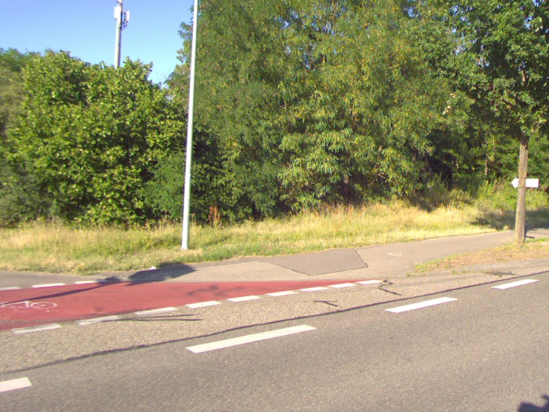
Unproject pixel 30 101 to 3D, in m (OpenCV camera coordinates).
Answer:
(-7.46, -3.11, 15.96)

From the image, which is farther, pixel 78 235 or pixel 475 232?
pixel 475 232

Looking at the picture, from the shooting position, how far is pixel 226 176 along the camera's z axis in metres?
18.1

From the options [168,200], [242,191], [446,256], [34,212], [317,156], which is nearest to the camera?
[446,256]

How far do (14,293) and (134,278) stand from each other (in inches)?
84.9

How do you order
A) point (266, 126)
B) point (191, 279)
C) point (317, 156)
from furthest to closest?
point (266, 126), point (317, 156), point (191, 279)

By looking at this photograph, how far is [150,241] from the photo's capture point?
43.7 feet

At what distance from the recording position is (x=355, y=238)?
14.8 meters

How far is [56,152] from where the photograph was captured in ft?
50.0

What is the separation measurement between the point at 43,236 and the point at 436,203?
66.9 ft

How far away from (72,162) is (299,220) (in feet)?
26.1

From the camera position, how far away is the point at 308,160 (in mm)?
21905

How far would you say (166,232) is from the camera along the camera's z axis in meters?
14.3

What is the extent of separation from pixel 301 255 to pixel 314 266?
1.39 metres

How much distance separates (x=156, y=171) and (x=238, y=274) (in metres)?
7.04

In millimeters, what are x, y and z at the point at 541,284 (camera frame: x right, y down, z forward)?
(4801, 1366, 8516)

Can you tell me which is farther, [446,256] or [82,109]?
[82,109]

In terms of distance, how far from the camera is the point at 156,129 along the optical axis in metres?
16.4

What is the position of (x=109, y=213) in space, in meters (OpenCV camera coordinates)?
(-4.85, 0.23, 15.22)

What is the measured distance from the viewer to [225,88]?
1945 centimetres

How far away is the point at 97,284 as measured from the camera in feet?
29.6

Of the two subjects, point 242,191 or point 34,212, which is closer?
point 34,212

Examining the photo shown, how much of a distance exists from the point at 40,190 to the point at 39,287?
24.3ft
